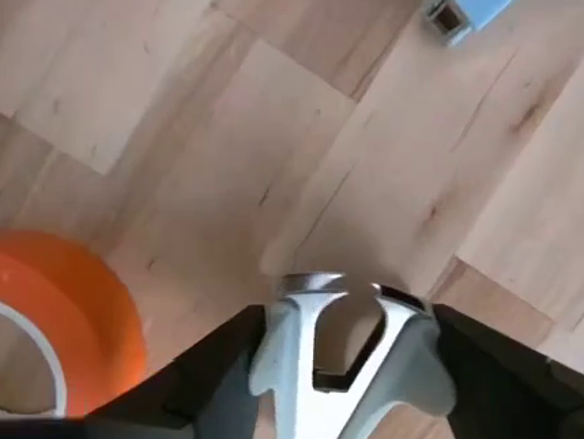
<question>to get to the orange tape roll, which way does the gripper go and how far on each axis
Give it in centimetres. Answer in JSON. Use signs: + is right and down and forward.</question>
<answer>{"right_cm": -6.9, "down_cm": -1.9, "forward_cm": -1.3}</answer>
